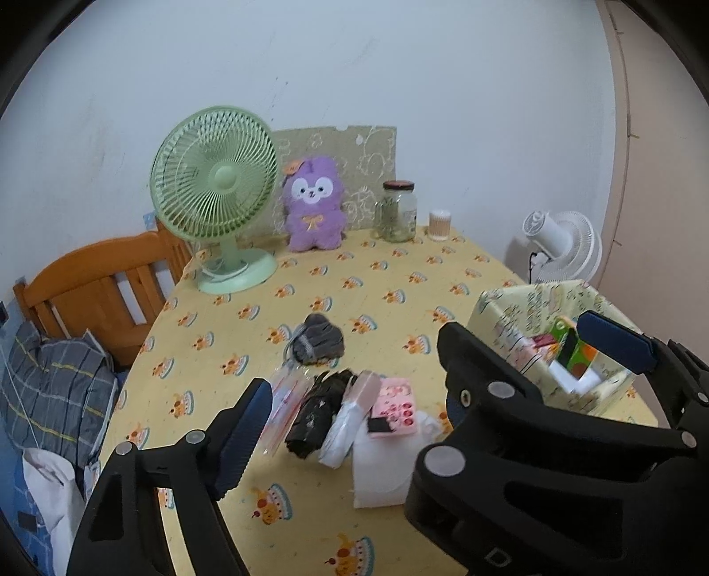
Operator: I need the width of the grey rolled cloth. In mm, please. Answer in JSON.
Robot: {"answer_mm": 61}
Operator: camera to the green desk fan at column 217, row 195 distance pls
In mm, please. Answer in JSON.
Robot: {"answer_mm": 329}
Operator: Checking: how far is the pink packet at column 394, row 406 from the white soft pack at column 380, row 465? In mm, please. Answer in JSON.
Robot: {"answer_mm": 59}
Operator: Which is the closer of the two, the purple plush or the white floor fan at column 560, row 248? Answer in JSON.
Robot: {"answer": "purple plush"}
